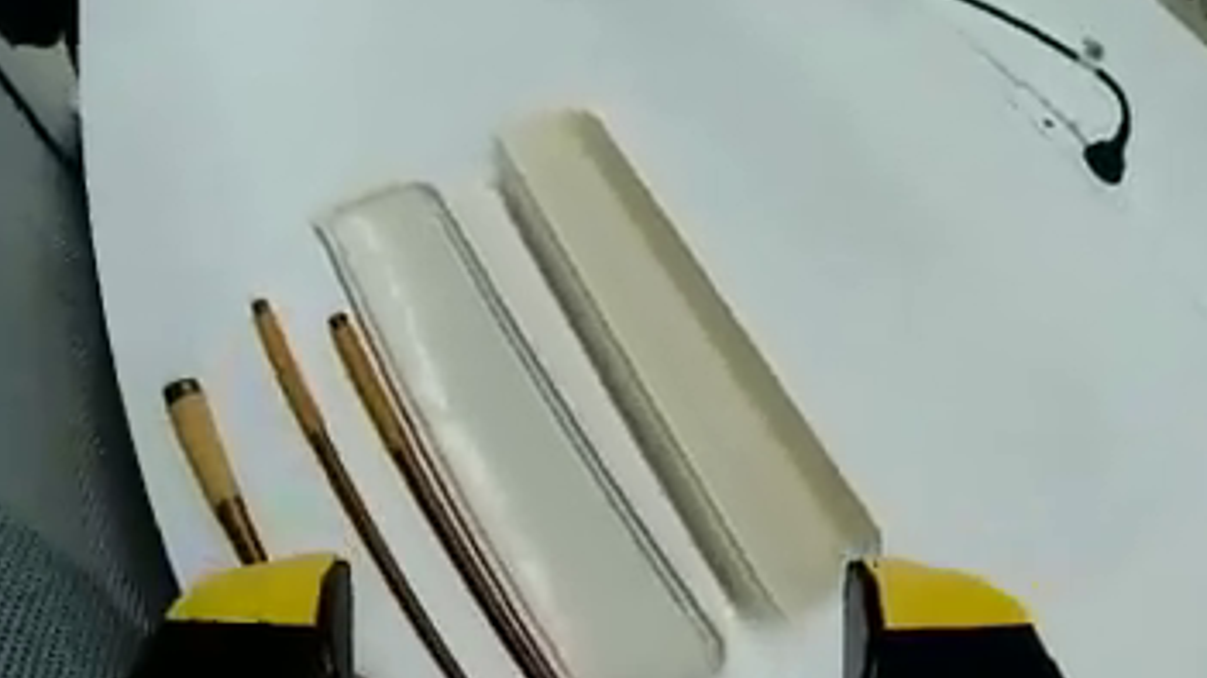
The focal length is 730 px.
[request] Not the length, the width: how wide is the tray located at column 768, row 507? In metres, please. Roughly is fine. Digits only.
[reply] 0.06
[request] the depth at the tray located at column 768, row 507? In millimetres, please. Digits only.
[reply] 247
